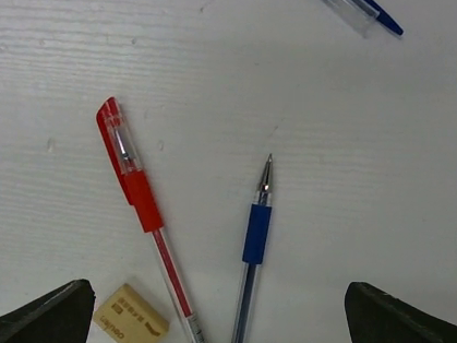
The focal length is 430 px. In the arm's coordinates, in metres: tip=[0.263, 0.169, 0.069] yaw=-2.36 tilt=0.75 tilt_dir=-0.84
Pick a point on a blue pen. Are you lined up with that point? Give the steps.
Blue pen: pixel (260, 215)
Where the gripper would land if lowered straight down: (211, 258)
Gap right in the image ≈ 0.024 m
Gap up in the image ≈ 0.021 m
Image right, in the arm's axes = (cos(yaw), sin(yaw)) = (cos(-2.36), sin(-2.36)) = (-0.710, -0.704)
Image up, in the arm's axes = (-sin(yaw), cos(yaw)) = (0.704, -0.710)
Move = gap right * image right + gap up * image up = 0.024 * (-0.710, -0.704) + 0.021 * (0.704, -0.710) = (-0.002, -0.032) m
Goal = tip + move = (0.263, 0.169) + (-0.002, -0.032) = (0.261, 0.137) m
Distance to move = sqrt((-0.002)^2 + (-0.032)^2) = 0.032 m
Lined up (within 0.02 m)? 0.032 >= 0.02, so no
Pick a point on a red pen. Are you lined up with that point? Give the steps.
Red pen: pixel (124, 156)
Where the gripper would land if lowered straight down: (211, 258)
Gap right in the image ≈ -0.041 m
Gap up in the image ≈ 0.049 m
Image right, in the arm's axes = (cos(yaw), sin(yaw)) = (cos(-2.36), sin(-2.36)) = (-0.710, -0.704)
Image up, in the arm's axes = (-sin(yaw), cos(yaw)) = (0.704, -0.710)
Move = gap right * image right + gap up * image up = -0.041 * (-0.710, -0.704) + 0.049 * (0.704, -0.710) = (0.064, -0.006) m
Goal = tip + move = (0.263, 0.169) + (0.064, -0.006) = (0.327, 0.163) m
Distance to move = sqrt(0.064^2 + (-0.006)^2) = 0.064 m
Lined up (within 0.02 m)? 0.064 >= 0.02, so no
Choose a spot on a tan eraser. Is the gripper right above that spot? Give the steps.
Tan eraser: pixel (127, 317)
Where the gripper would land if lowered straight down: (211, 258)
Gap right in the image ≈ -0.041 m
Gap up in the image ≈ -0.027 m
Image right, in the arm's axes = (cos(yaw), sin(yaw)) = (cos(-2.36), sin(-2.36)) = (-0.710, -0.704)
Image up, in the arm's axes = (-sin(yaw), cos(yaw)) = (0.704, -0.710)
Move = gap right * image right + gap up * image up = -0.041 * (-0.710, -0.704) + (-0.027) * (0.704, -0.710) = (0.010, 0.048) m
Goal = tip + move = (0.263, 0.169) + (0.010, 0.048) = (0.273, 0.217) m
Distance to move = sqrt(0.010^2 + 0.048^2) = 0.049 m
Lined up (within 0.02 m)? 0.049 >= 0.02, so no
